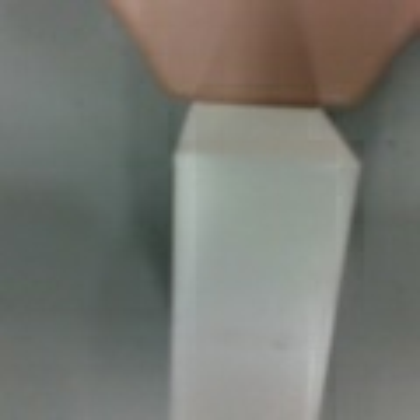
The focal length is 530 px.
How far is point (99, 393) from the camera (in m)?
0.118
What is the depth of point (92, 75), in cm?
9.3
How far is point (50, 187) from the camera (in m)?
0.100
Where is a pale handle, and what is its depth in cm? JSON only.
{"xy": [264, 264], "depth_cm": 5.9}
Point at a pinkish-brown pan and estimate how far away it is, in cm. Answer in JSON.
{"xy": [264, 47], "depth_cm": 7.4}
